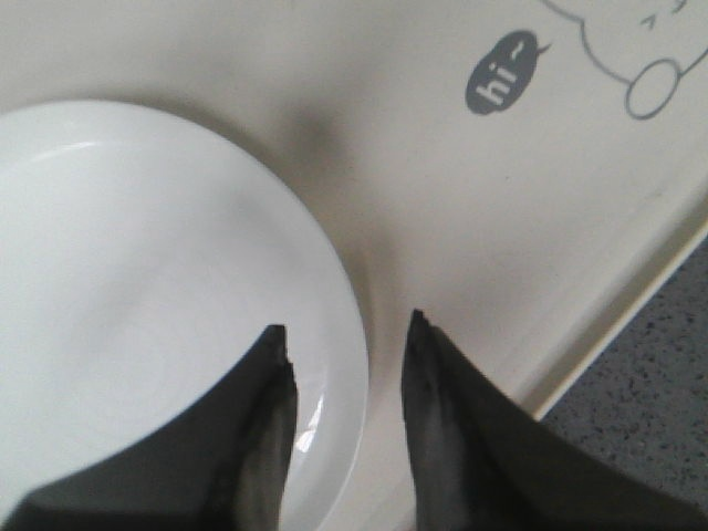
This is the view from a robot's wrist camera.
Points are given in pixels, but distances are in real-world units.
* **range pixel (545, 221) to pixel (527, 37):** 0.065 m.
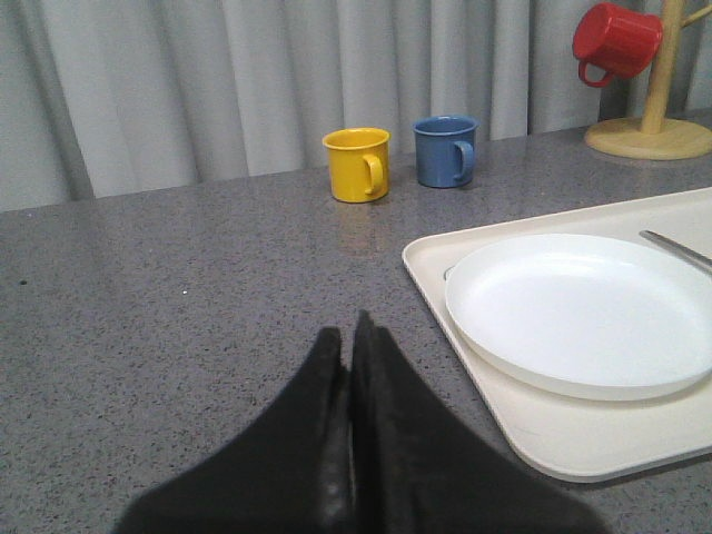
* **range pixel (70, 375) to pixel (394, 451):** 0.385 m.
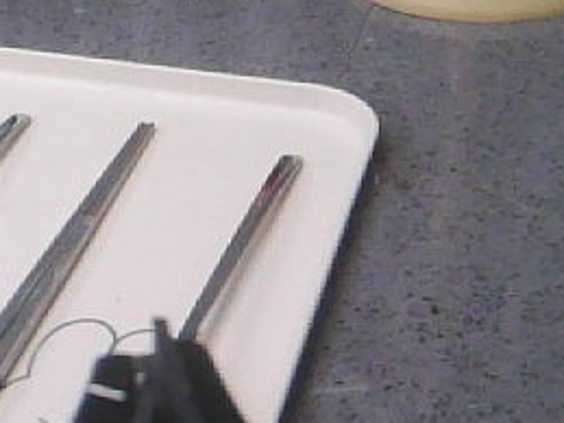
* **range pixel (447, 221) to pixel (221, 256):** 0.087 m.
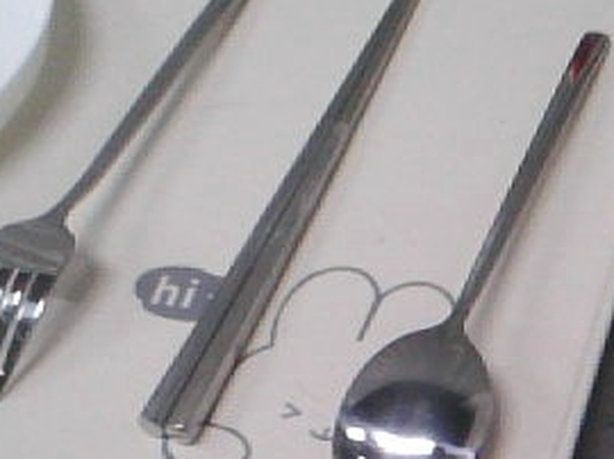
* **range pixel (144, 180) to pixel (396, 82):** 0.085 m.
